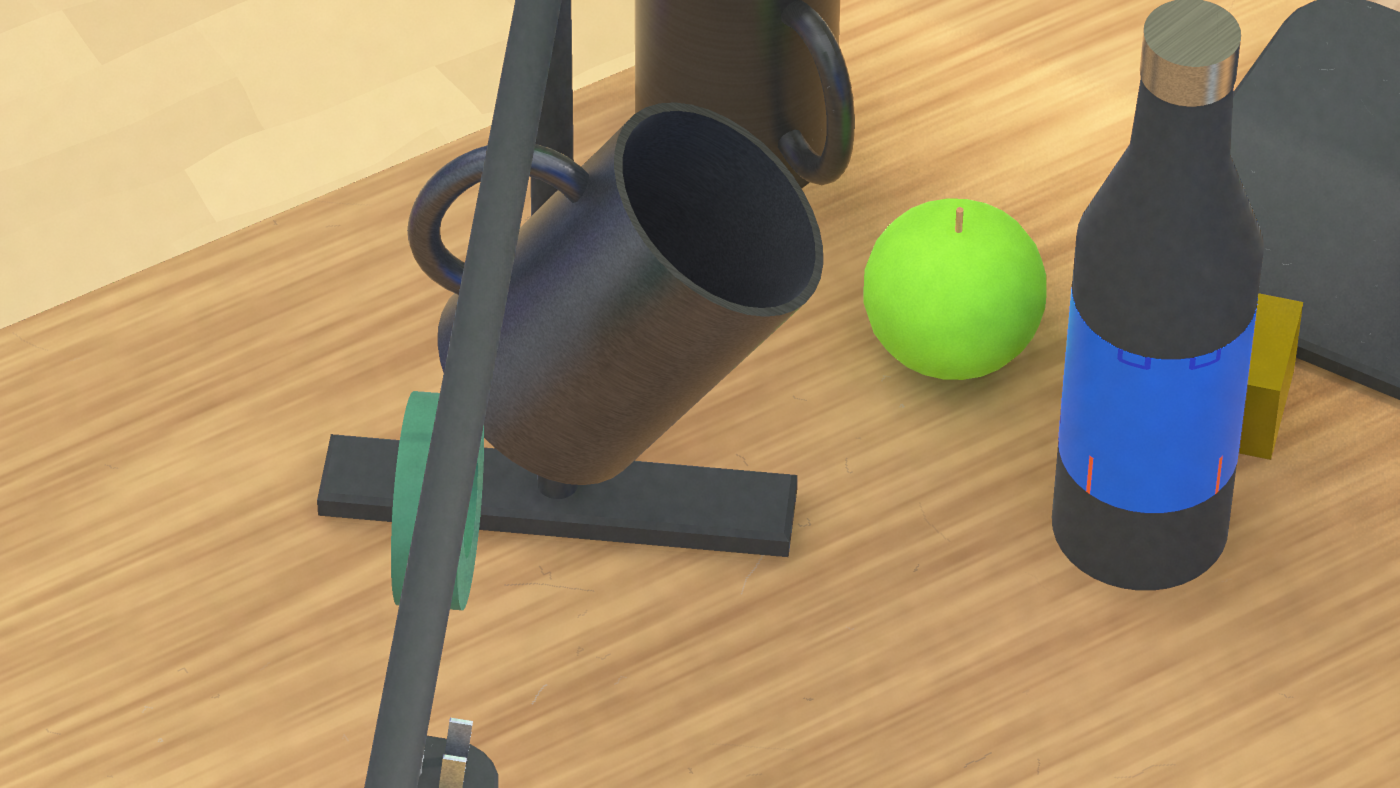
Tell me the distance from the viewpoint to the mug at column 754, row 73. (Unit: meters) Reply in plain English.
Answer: Approximately 1.85 meters.
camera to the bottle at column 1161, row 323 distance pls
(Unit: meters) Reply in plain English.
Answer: Looks like 1.68 meters.
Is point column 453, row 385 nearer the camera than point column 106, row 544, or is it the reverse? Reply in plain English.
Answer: point column 453, row 385
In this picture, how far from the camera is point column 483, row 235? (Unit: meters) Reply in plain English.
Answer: Depth: 1.52 meters.
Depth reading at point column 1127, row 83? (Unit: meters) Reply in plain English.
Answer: Close to 1.94 meters.
